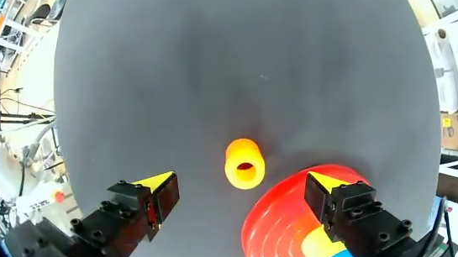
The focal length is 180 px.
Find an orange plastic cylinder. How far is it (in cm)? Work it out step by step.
Pixel: (245, 164)
Edge pixels: (225, 164), (265, 164)
Apparent size = 265 - 225 = 40 px
Real size: about 2.7 cm
Distance = focal length * real size / apparent size = 180 * 2.7 / 40 = 12.2 cm
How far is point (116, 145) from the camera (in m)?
0.159
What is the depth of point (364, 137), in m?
0.175
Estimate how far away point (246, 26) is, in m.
0.168
